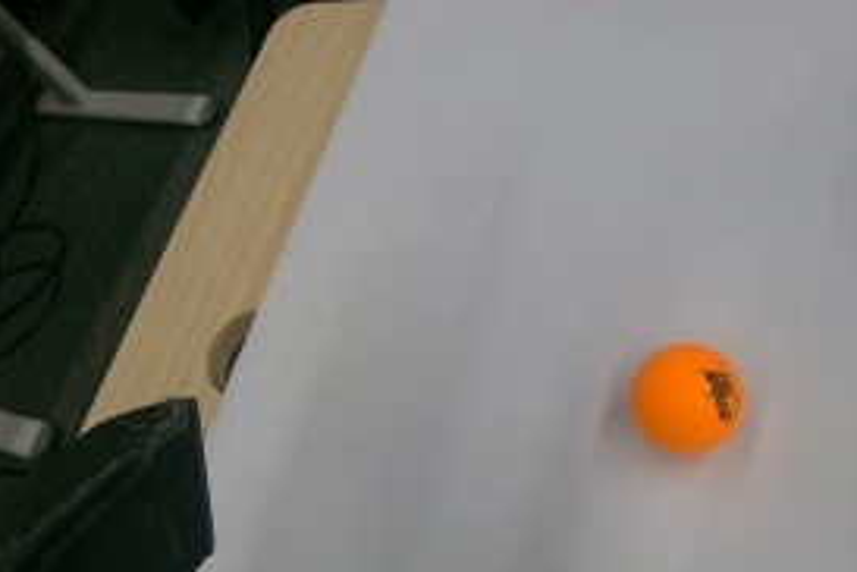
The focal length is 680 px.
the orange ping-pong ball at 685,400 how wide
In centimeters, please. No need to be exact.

approximately 4 centimeters

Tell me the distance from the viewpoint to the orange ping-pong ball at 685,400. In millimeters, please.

approximately 231 millimeters

